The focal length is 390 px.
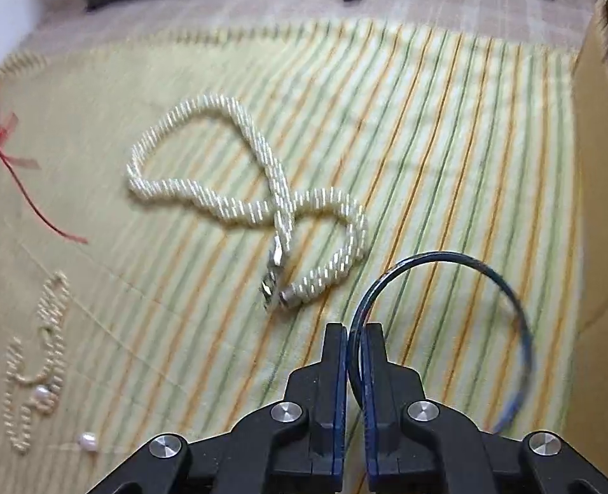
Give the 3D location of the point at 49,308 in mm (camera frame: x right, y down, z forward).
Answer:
(-143, 35, 183)

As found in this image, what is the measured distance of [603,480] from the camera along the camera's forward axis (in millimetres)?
46

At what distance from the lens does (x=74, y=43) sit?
12.85 inches

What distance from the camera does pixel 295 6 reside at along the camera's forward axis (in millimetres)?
255

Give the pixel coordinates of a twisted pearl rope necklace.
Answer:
(259, 193)

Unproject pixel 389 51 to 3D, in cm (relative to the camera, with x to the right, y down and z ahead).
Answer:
(4.8, -11.5, 20.5)

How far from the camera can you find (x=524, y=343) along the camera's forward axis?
0.125 metres

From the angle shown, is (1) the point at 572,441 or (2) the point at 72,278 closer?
(1) the point at 572,441

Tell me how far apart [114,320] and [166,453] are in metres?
0.121

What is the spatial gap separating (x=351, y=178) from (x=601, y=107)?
113mm

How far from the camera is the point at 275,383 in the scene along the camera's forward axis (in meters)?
0.142

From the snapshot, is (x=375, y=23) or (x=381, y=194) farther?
(x=375, y=23)

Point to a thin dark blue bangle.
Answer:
(501,301)

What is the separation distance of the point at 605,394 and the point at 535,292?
0.059 m

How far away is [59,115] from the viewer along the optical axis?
0.262 metres

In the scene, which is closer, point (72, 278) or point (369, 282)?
point (369, 282)

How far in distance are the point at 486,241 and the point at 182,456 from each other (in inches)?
5.23

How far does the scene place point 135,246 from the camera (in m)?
0.185

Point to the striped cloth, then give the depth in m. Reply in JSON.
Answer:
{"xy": [170, 66], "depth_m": 0.249}

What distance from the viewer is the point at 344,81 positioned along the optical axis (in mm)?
202
